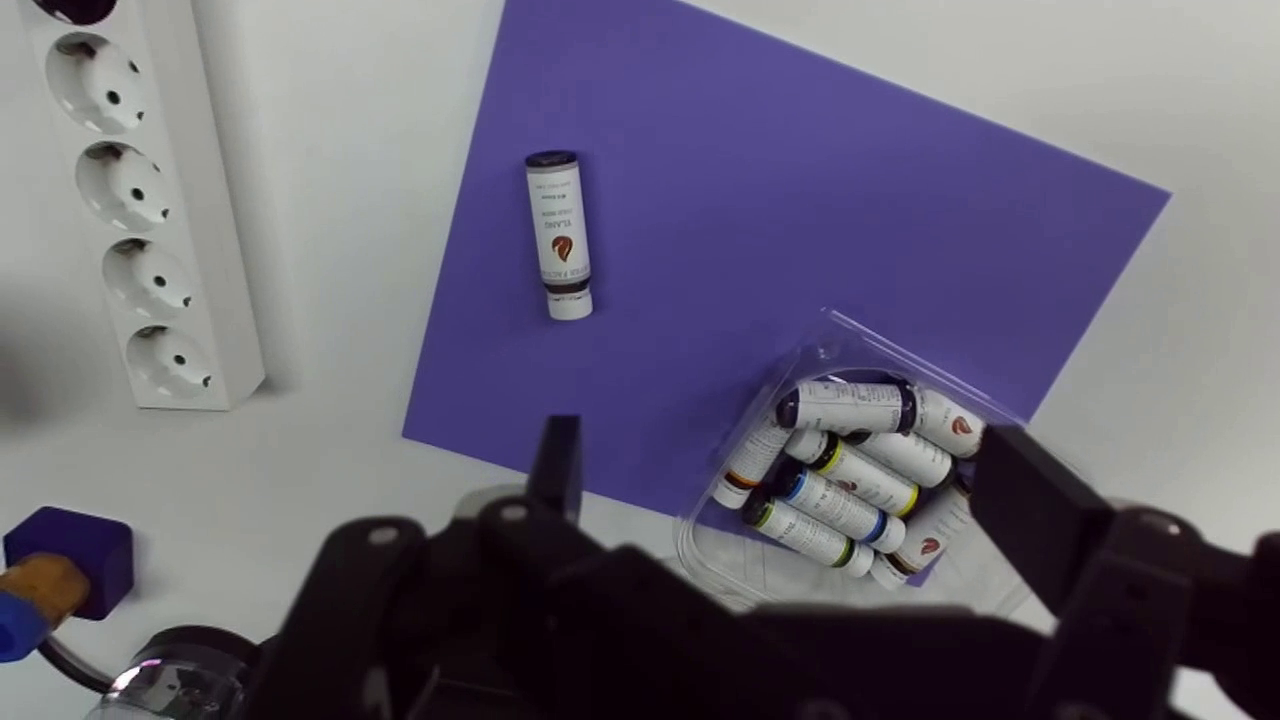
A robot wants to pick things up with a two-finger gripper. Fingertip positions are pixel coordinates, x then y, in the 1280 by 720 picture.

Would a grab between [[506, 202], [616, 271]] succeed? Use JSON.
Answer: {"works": true}

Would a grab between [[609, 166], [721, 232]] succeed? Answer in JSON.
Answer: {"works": false, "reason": "misses"}

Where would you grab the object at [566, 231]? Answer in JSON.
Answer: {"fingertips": [[518, 238], [610, 230]]}

